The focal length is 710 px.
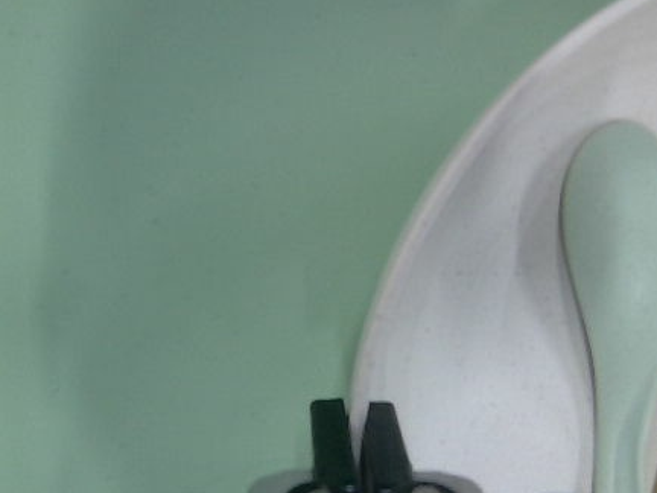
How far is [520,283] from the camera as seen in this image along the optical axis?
200 mm

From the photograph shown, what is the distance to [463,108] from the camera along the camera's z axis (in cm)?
19.3

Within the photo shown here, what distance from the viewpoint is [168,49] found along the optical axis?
15.9 cm

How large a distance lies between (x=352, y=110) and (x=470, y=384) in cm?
8.2

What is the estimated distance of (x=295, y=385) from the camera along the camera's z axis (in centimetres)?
18.5

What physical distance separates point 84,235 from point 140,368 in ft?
0.115

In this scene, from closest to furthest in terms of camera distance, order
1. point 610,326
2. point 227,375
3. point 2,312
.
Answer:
1. point 2,312
2. point 227,375
3. point 610,326

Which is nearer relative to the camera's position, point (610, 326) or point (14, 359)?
point (14, 359)

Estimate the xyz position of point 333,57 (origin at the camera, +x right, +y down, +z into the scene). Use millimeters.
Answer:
(1, -46, 175)

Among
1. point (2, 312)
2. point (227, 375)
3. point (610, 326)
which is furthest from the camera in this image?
point (610, 326)

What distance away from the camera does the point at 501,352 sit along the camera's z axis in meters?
0.202

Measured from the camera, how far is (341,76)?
17.7cm

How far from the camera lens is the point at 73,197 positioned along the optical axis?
156 mm

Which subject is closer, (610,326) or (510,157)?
(510,157)

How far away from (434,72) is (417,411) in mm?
89

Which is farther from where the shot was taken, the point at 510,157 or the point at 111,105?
the point at 510,157

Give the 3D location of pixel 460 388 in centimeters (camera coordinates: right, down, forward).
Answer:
(3.6, 3.9, 19.6)

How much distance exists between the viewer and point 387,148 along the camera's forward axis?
0.185 metres

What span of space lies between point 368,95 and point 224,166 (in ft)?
0.136

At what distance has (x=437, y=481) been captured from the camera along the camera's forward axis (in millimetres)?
119

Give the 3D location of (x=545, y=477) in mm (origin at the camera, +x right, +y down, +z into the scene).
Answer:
(65, 70, 215)

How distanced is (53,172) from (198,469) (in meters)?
0.081

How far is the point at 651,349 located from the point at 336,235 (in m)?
0.106
